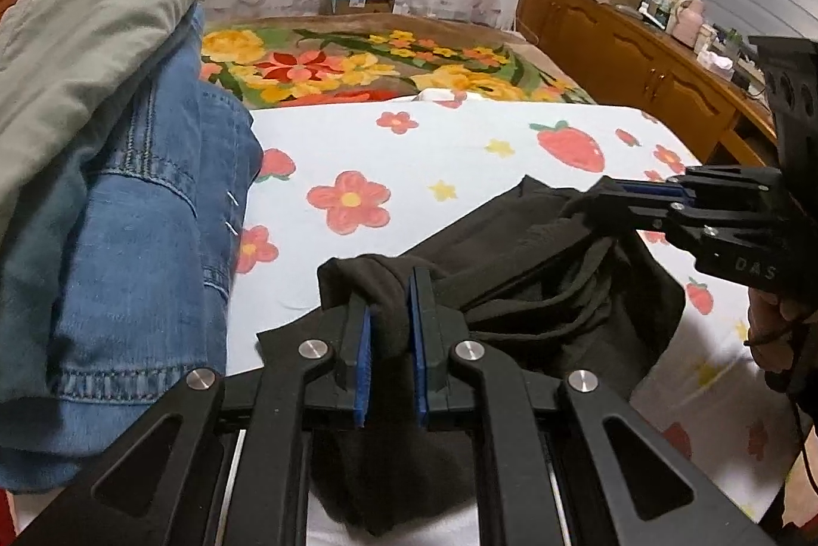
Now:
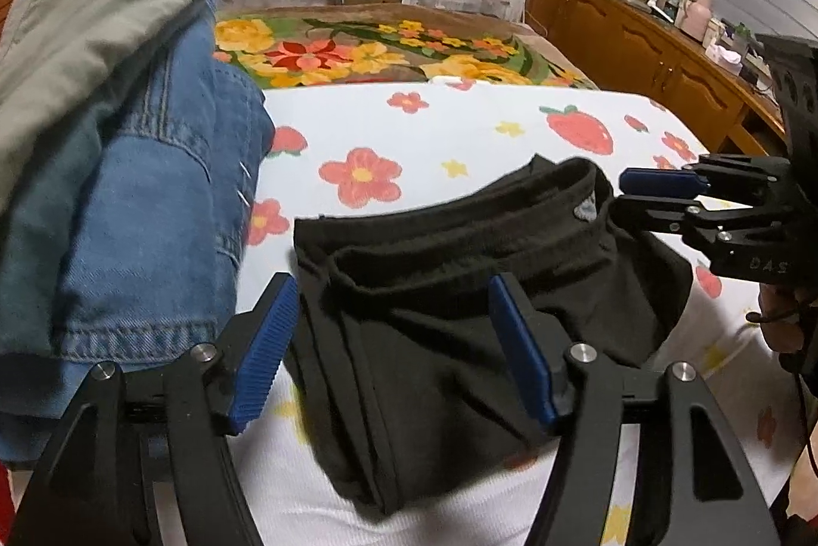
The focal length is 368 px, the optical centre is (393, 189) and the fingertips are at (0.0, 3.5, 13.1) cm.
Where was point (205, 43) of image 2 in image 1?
[190, 69]
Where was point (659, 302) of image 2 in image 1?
[649, 326]
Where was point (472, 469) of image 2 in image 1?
[463, 493]
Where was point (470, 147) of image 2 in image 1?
[459, 167]
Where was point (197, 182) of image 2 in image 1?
[182, 220]
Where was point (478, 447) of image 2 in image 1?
[466, 472]
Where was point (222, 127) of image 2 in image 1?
[209, 154]
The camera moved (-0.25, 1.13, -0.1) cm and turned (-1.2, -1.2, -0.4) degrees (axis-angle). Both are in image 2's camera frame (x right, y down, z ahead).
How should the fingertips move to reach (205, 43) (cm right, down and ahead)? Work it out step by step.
Match in image 1: (190, 69)
Lens distortion: too large to triangulate
Estimated depth ≈ 16.4 cm
Right of the camera ≈ -9.8 cm
Down from the camera ≈ -7.7 cm
From the fingertips = (right, down, depth) − fingertips = (-9.8, -7.7, 16.4) − (0.0, 3.5, 13.1) = (-9.8, -11.2, 3.3) cm
If I closed now, would that point be between the fingertips? no
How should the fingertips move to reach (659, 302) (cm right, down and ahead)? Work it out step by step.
Match in image 1: (649, 326)
Lens distortion: too large to triangulate
Estimated depth ≈ 15.9 cm
Right of the camera ≈ 15.0 cm
Down from the camera ≈ 6.4 cm
From the fingertips = (right, down, depth) − fingertips = (15.0, 6.4, 15.9) − (0.0, 3.5, 13.1) = (15.0, 2.9, 2.8) cm
If I closed now, would that point be between the fingertips? no
